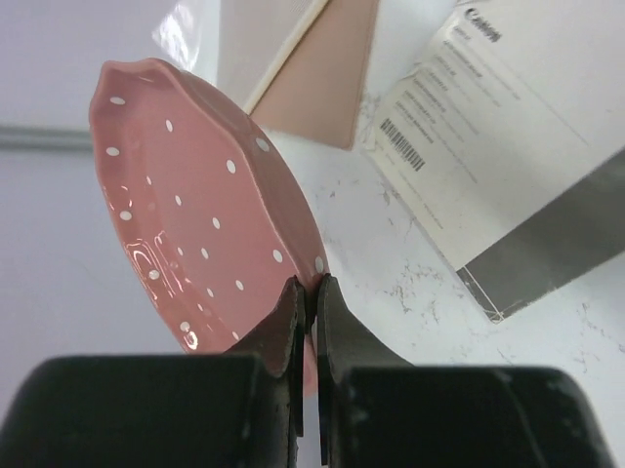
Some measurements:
The distance between the lens and point 114,49 is 52 centimeters.
From where the picture was taken, point 338,123 is about 36 centimeters away.
distance from point 425,218 to point 494,178 is roughly 6 centimeters
In the real scene, point 141,143 and point 437,109 are separated by 20 centimeters, point to point.
